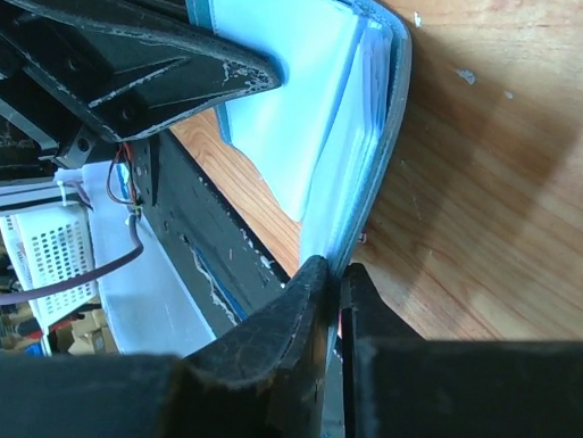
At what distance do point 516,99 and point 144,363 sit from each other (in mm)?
118

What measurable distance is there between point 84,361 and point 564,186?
0.116 m

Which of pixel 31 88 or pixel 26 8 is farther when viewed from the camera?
pixel 31 88

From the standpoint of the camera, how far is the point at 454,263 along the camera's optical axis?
0.155 m

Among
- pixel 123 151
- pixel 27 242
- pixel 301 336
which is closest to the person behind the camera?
pixel 301 336

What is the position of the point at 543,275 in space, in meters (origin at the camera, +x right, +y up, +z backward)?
(0.069, -0.016, -0.126)

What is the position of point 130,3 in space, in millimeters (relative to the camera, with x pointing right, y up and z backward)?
(-59, 79, -187)

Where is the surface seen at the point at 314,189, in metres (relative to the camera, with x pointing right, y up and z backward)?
(0.010, 0.012, -0.202)

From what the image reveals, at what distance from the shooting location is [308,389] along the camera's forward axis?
0.097m

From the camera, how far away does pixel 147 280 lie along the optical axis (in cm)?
57.7

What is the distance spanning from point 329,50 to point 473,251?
0.085 meters

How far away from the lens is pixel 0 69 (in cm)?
18.2

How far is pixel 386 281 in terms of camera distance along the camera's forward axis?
0.189 m

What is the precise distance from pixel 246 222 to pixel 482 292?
0.181 meters

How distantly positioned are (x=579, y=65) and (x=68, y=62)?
0.582ft

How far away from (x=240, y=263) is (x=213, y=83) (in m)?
0.146

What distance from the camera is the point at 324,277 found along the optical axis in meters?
0.131

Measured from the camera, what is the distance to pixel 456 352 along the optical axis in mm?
33

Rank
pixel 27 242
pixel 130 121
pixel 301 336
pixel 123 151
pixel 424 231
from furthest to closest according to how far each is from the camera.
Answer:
pixel 27 242, pixel 123 151, pixel 130 121, pixel 424 231, pixel 301 336

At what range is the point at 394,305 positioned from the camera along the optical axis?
0.618 feet

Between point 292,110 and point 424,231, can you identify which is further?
point 292,110

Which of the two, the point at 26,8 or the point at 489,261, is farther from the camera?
the point at 26,8

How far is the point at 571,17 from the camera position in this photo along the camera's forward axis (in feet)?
0.343
